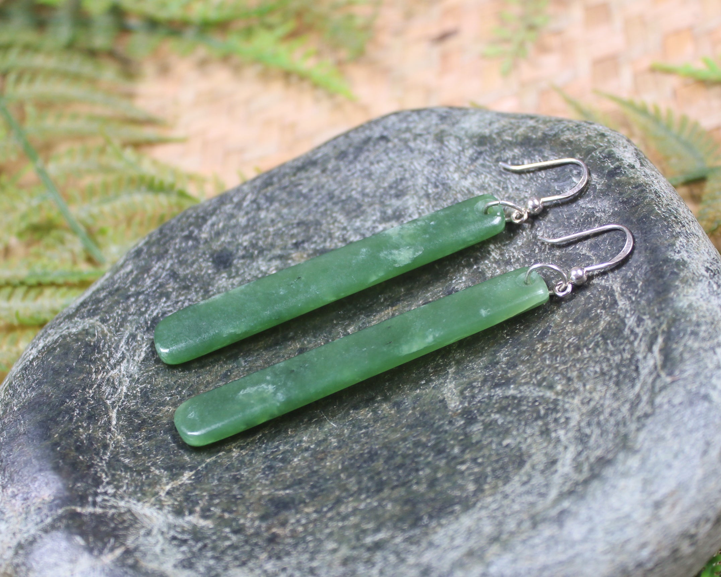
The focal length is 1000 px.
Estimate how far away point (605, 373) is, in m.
0.146
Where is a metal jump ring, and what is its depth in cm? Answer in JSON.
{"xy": [515, 212], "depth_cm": 16.9}
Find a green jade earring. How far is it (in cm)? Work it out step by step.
Position in the image: (376, 347)
Edges: (178, 430), (632, 242)
Apparent size = √((632 − 178)² + (430 − 242)²) = 491 px
Real size ≈ 7.6 cm
Depth = focal length × real size ÷ apparent size = 1000 × 7.6 ÷ 491 = 15.5 cm
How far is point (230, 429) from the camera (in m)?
0.151
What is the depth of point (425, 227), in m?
0.167
